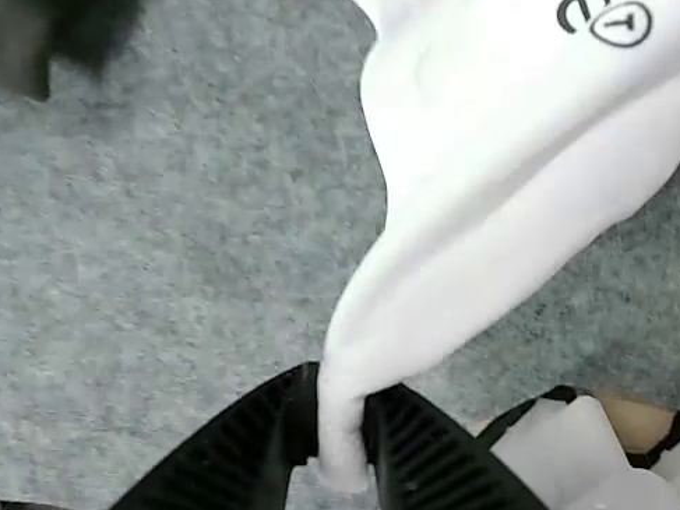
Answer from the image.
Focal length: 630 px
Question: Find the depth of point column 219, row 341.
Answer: 23.9 cm

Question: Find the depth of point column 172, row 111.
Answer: 21.8 cm

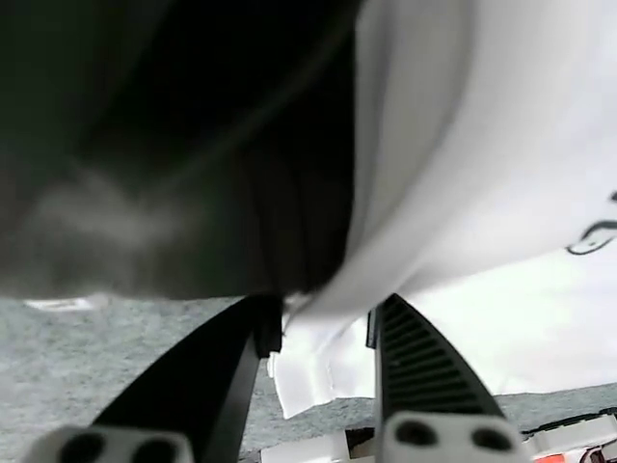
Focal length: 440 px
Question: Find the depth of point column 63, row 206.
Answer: 8.2 cm

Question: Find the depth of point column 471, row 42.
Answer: 6.8 cm

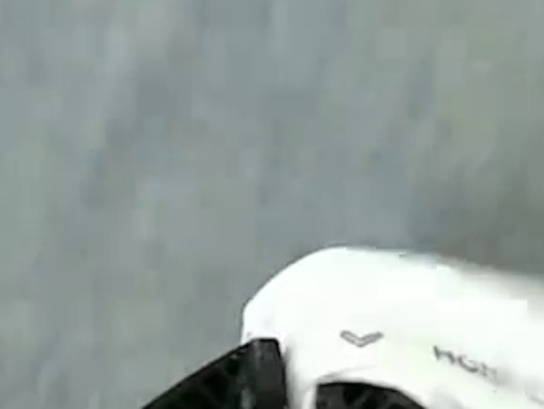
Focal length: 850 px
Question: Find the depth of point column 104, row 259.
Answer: 22.6 cm

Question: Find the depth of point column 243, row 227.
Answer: 22.7 cm

